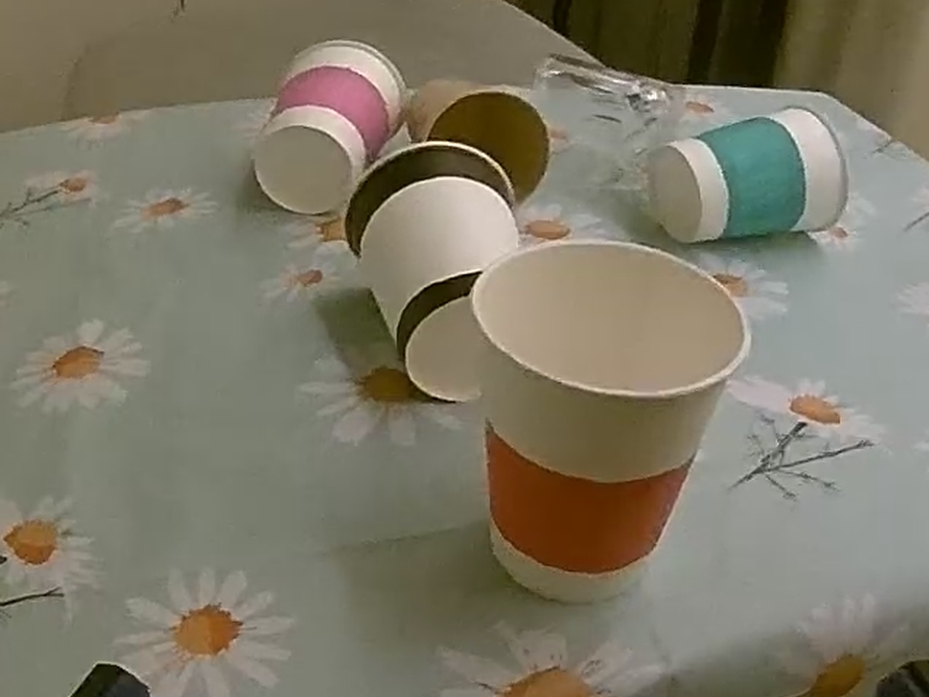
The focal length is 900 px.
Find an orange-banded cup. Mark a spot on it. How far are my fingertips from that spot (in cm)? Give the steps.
Where the fingertips would meet: at (517, 660), depth ≈ 13.1 cm
Orange-banded cup: at (614, 352), depth ≈ 25.9 cm
Ahead = object depth - fingertip depth = 25.9 - 13.1 = 12.8 cm
Right of the fingertips ≈ 2.8 cm
Down from the fingertips ≈ -5.6 cm
Straight-line distance = √(ahead² + right² + down²) = √(12.8² + 2.8² + (-5.6)²) = 14.2 cm
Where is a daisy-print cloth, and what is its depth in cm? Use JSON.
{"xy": [47, 404], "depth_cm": 32.2}
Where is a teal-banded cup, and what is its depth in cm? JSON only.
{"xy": [751, 174], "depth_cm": 43.6}
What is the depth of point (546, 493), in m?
0.241
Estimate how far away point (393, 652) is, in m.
0.253
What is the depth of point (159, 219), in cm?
44.3
